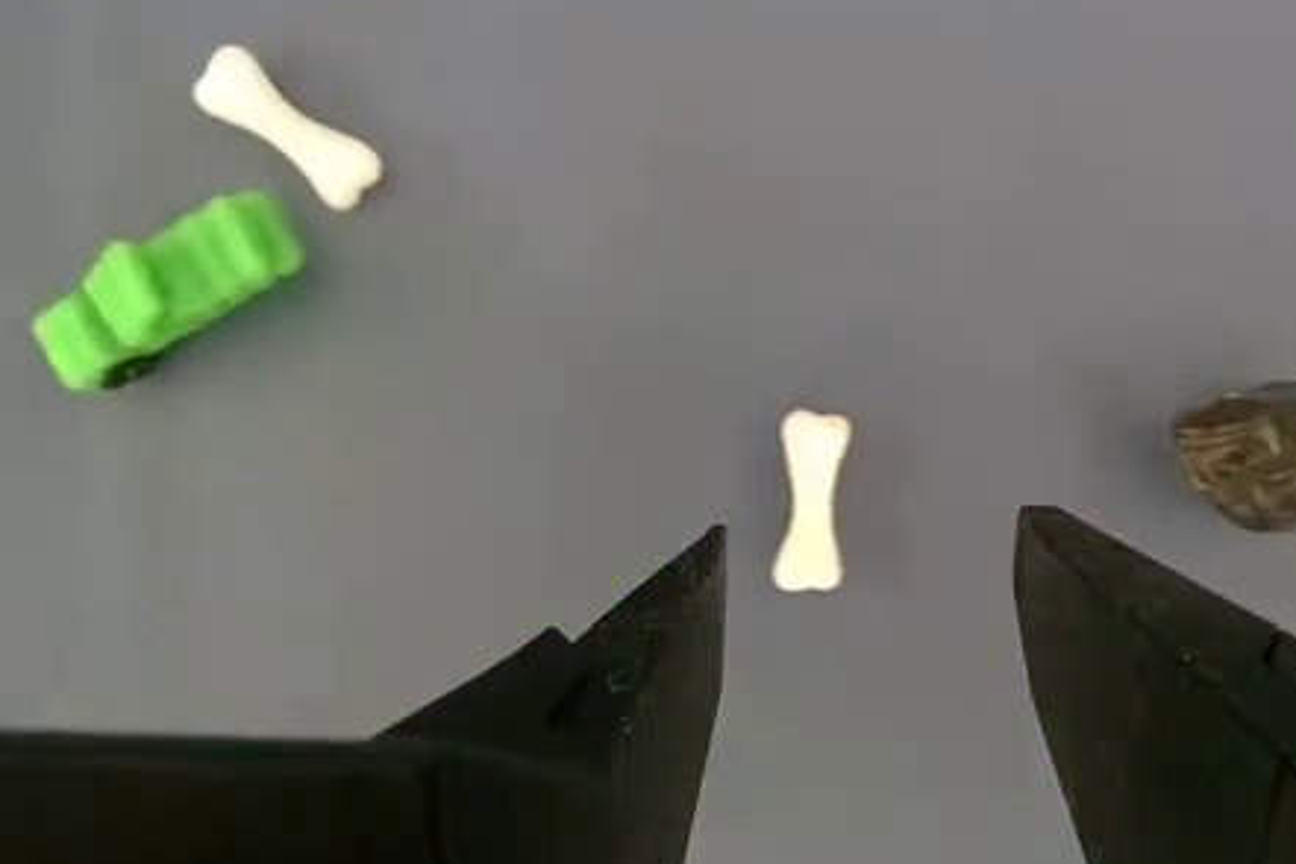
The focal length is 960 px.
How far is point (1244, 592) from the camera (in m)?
0.14
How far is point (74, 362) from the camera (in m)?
0.12
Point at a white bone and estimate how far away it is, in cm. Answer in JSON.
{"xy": [233, 92], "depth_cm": 12.2}
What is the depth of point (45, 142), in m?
0.13
